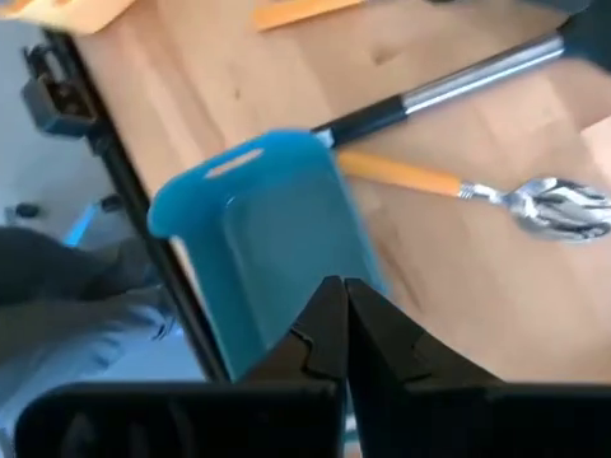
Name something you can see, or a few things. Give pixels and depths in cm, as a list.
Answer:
- orange-handled spoon (500, 197): 29.5 cm

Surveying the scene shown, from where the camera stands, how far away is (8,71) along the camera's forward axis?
1520 millimetres

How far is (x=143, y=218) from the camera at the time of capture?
15.36 inches

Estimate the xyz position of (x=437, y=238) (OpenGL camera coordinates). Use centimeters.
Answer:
(10.0, -0.7, -31.2)

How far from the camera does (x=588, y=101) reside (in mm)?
275

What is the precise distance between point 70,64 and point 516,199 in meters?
0.420

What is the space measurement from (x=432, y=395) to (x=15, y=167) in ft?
6.142

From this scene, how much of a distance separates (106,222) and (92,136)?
1108mm

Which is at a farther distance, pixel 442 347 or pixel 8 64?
pixel 8 64

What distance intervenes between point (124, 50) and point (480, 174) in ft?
1.106

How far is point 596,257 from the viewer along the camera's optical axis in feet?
0.920

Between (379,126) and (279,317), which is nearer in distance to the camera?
(379,126)

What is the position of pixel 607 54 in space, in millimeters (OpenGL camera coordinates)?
(197, 114, -264)

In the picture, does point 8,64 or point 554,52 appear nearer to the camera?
point 554,52

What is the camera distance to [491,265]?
302 mm

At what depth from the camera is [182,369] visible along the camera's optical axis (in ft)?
4.291

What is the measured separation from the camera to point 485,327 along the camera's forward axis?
30.6 cm

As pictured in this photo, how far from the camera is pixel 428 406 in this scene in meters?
0.053
